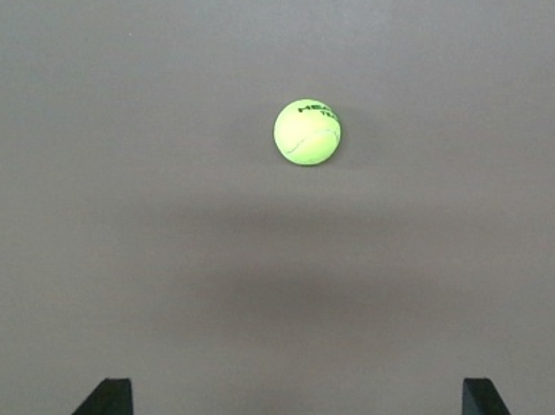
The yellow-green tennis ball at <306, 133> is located 0.388 m from the end effector's fingertips.
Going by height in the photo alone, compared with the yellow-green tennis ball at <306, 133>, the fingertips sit lower.
